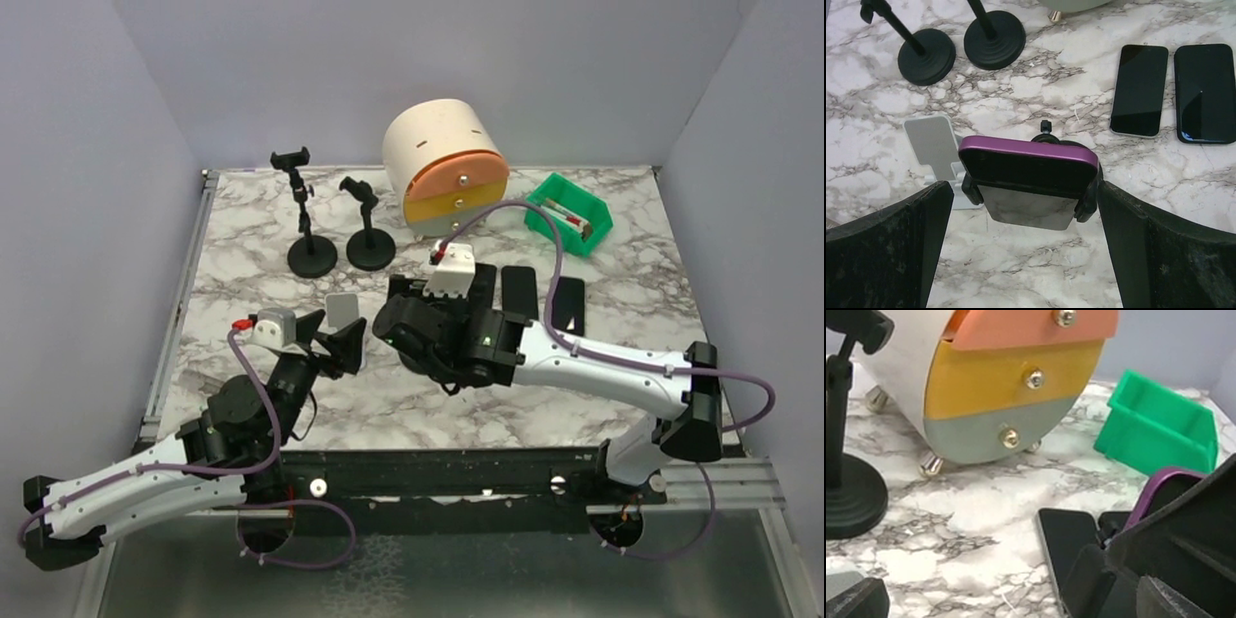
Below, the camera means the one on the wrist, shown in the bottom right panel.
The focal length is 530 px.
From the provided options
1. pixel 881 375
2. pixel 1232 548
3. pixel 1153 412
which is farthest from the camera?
pixel 1153 412

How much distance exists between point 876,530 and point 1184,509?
0.38 meters

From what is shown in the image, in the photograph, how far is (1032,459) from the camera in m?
0.68

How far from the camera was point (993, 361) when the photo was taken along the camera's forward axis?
501mm

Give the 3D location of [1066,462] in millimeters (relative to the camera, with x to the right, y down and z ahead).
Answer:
(46, -1, 694)

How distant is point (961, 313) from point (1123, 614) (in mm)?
300

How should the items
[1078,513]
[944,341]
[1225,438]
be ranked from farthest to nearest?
[1225,438] > [1078,513] > [944,341]

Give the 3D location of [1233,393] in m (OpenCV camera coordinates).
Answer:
(0.383, -0.130, 1.007)

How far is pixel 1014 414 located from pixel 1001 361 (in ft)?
0.28

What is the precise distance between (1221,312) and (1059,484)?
19.47 inches

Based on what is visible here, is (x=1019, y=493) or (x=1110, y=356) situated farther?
(x=1110, y=356)

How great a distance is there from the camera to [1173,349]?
0.95 metres

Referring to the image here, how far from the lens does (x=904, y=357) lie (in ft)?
1.64

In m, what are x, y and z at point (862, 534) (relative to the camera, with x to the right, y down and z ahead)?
(-0.160, 0.067, 0.497)

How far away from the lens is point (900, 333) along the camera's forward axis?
496 mm

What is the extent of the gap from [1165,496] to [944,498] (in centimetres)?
37.0

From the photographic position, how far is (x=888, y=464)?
1.917ft

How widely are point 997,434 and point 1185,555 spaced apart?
16.31 inches

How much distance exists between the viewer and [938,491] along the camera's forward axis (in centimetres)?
57.5

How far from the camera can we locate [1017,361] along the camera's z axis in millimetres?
522

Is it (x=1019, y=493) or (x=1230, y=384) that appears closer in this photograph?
(x=1019, y=493)

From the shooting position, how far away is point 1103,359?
90.5 cm
